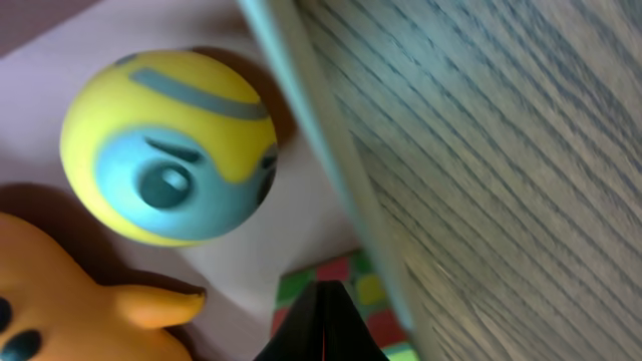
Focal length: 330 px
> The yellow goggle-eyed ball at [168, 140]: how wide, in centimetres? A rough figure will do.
6 cm or so.
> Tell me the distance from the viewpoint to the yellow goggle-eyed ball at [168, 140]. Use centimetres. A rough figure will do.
Its depth is about 9 cm.
